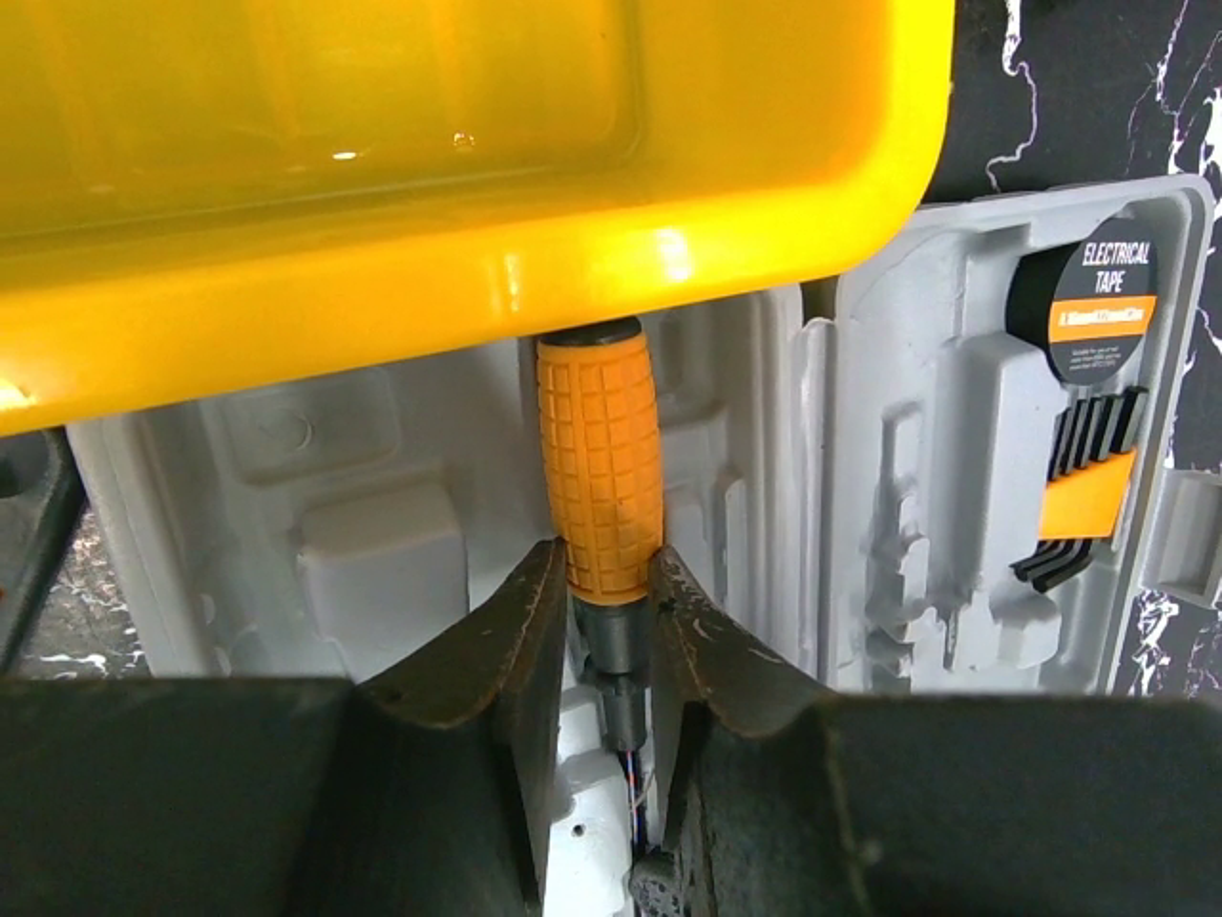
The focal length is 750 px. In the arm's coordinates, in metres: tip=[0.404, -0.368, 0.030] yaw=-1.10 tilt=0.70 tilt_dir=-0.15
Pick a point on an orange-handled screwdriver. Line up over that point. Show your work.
Orange-handled screwdriver: pixel (600, 459)
Where the gripper would land: (604, 562)
Error right in the image ≈ -0.004 m
Error up in the image ≈ 0.025 m
Image right, in the arm's axes = (cos(yaw), sin(yaw)) = (cos(-1.10), sin(-1.10)) = (0.454, -0.891)
Image up, in the arm's axes = (-sin(yaw), cos(yaw)) = (0.891, 0.454)
Move = error right · image right + error up · image up = -0.004 · (0.454, -0.891) + 0.025 · (0.891, 0.454) = (0.020, 0.015) m
Goal = tip + move = (0.404, -0.368) + (0.020, 0.015) = (0.424, -0.353) m
Length of the move = √(0.020² + 0.015²) = 0.025 m
Lined up already (within 0.02 m)? 0.025 ≥ 0.02, so no
